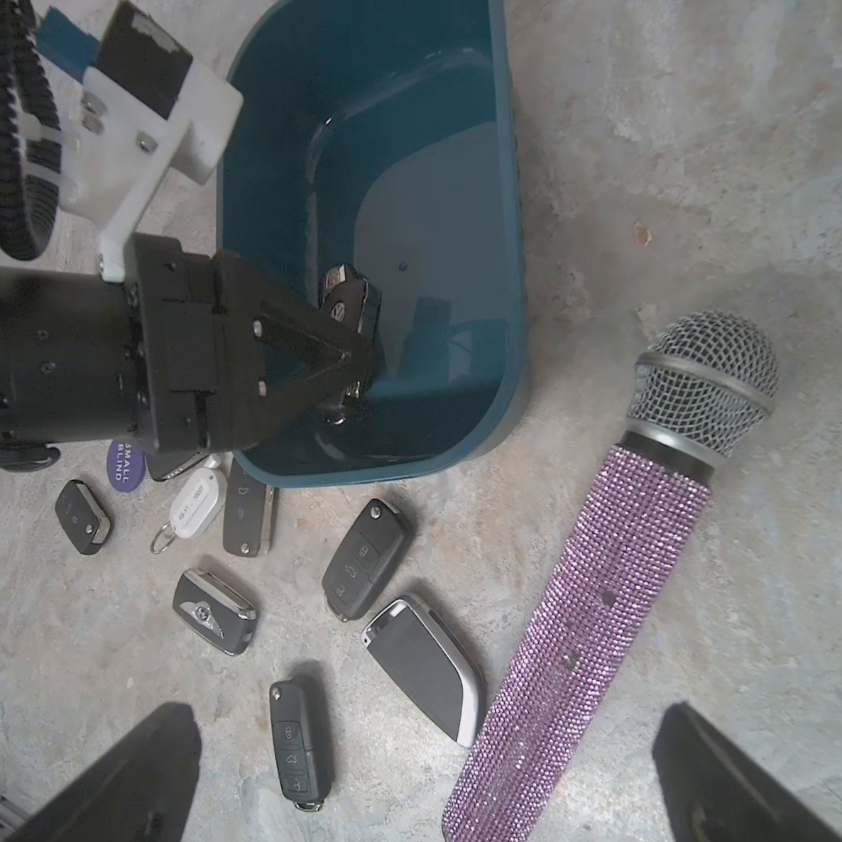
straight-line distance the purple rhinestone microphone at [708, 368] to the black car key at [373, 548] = 7 inches.
